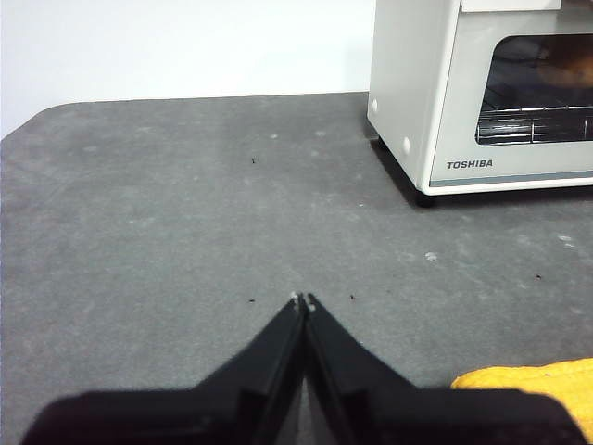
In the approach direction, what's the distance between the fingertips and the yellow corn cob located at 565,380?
6.1 centimetres

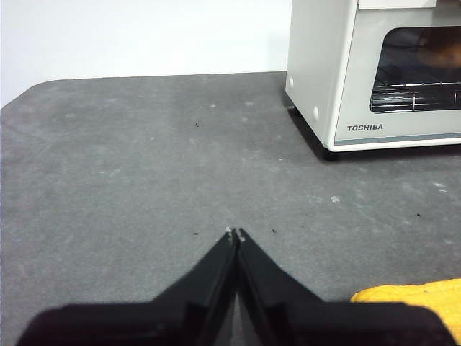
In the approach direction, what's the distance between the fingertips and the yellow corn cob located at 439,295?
6.1 centimetres

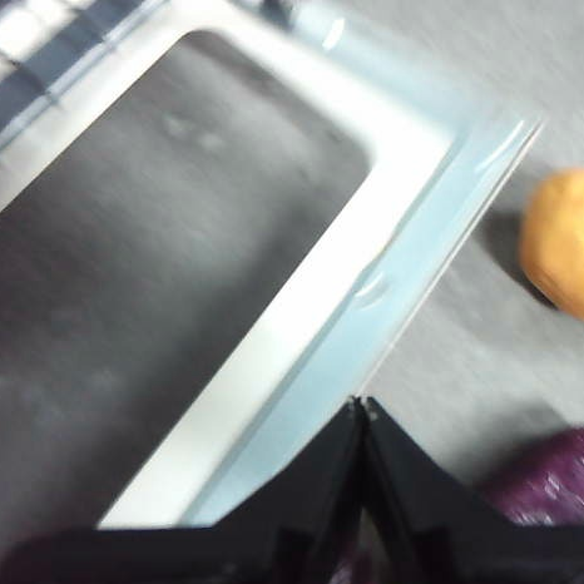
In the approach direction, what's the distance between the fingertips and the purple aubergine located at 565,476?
8.1 centimetres

